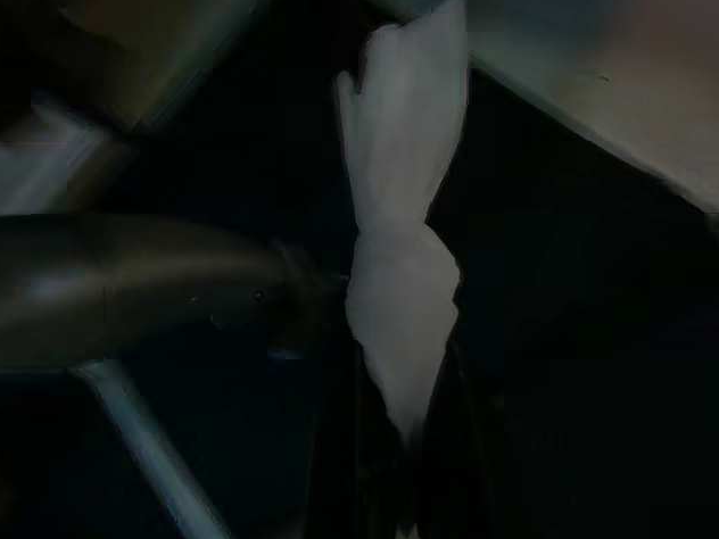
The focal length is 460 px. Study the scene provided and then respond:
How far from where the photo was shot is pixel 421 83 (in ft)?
0.32

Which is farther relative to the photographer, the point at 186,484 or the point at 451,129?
the point at 186,484

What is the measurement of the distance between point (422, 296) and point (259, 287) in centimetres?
31.8

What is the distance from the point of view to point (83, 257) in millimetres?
264

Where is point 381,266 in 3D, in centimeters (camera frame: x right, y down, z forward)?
(0.4, -0.1, 7.7)

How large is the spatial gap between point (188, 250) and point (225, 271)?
0.116ft

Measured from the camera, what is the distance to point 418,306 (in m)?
0.07

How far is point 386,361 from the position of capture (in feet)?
0.24

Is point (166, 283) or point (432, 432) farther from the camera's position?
point (166, 283)

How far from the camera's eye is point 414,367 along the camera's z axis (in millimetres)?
73

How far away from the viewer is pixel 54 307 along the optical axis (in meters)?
0.26

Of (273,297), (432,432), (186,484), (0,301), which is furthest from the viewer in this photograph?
(186,484)

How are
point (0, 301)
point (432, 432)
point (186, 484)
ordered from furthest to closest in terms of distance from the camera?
point (186, 484) → point (0, 301) → point (432, 432)

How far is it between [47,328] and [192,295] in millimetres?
83

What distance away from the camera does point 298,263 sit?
1.442 feet

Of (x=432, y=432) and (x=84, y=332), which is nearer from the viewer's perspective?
(x=432, y=432)

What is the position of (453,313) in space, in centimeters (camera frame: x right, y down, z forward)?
(1.5, 0.7, 7.6)

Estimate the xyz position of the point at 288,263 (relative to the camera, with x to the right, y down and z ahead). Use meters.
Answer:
(-0.065, -0.006, 0.424)

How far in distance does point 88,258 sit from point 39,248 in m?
0.03

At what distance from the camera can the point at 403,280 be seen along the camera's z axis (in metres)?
0.07

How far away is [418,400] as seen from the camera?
7.3cm

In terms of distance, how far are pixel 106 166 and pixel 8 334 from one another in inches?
29.65
